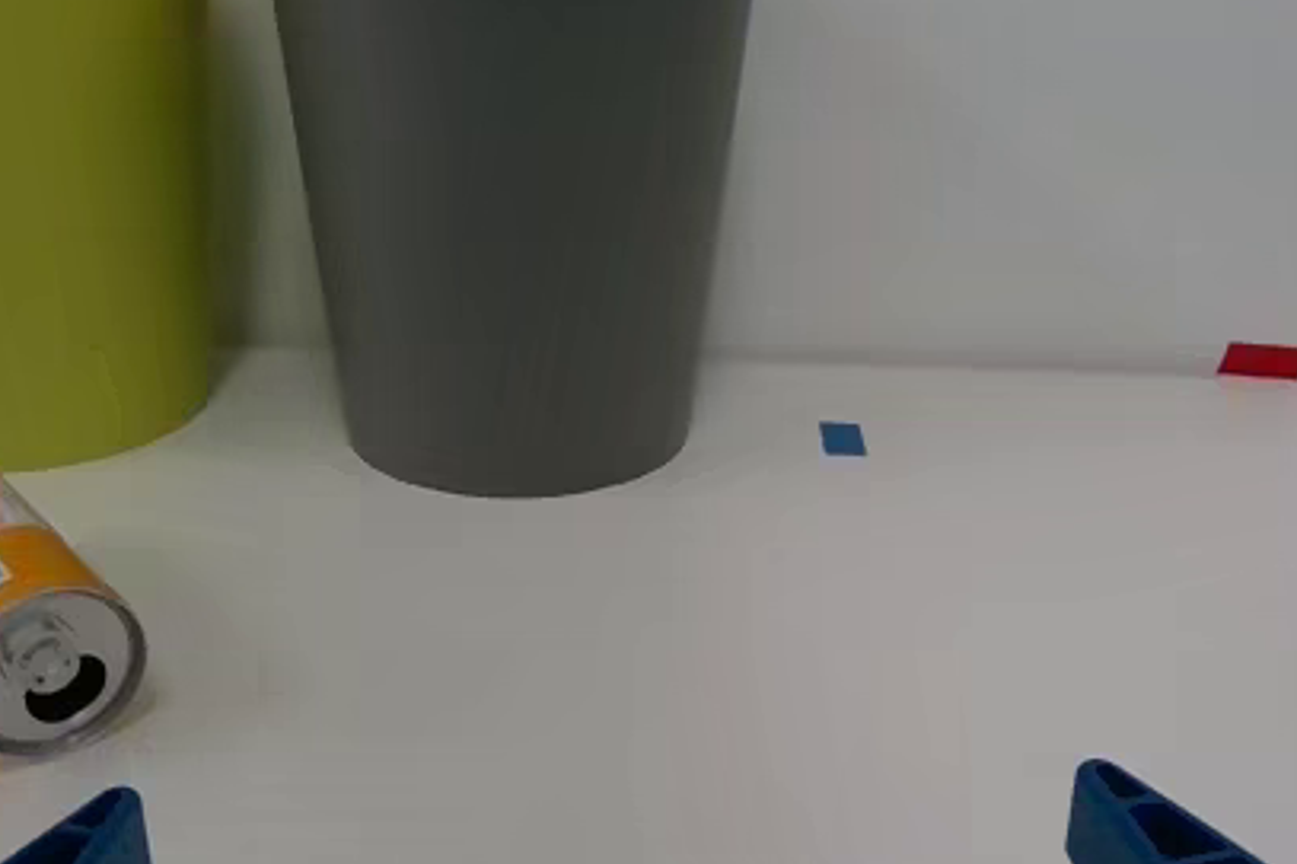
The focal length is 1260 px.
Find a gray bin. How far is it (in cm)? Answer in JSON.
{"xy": [517, 192], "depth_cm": 45.3}
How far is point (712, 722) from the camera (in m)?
0.38
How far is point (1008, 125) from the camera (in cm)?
62.5
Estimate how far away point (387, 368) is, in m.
0.50
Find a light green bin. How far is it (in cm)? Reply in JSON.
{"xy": [30, 180], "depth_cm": 47.4}
